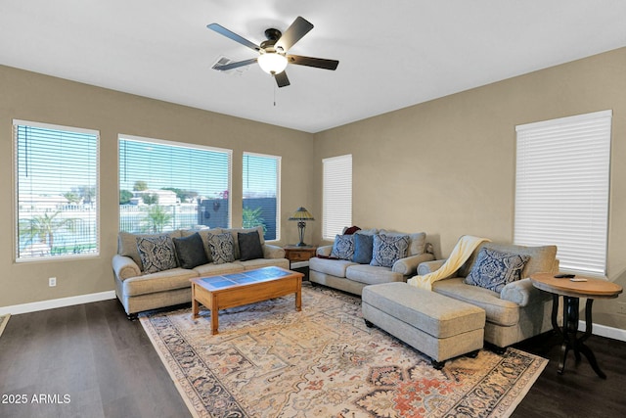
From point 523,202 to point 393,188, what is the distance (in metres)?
1.92

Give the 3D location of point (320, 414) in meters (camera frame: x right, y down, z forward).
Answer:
(0.05, 1.34, 1.98)

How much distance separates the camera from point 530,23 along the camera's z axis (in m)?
2.65

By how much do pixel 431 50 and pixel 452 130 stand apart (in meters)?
1.56

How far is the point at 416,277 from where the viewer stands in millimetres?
3701

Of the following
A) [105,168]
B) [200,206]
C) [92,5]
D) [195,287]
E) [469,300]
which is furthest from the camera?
[200,206]

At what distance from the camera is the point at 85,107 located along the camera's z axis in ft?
13.5

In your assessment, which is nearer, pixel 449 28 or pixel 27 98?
pixel 449 28

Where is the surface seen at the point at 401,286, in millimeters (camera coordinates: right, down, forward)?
(991, 865, 3398)

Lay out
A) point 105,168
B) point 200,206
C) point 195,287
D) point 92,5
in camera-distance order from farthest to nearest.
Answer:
1. point 200,206
2. point 105,168
3. point 195,287
4. point 92,5

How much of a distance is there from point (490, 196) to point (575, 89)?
4.69 feet

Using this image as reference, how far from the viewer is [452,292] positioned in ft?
10.6

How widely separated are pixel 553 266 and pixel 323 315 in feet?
8.39

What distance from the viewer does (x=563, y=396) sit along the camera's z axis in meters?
2.19

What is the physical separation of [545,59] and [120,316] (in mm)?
5677

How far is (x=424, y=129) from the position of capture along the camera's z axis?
15.5 feet

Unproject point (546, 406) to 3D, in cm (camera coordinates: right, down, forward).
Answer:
(160, 136, 208)

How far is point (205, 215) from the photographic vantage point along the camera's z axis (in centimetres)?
532

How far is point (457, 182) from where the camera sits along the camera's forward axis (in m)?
4.36

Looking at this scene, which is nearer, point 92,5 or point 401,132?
point 92,5

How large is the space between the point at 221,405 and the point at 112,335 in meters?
1.81

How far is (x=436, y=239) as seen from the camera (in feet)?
15.0

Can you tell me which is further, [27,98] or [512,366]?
[27,98]
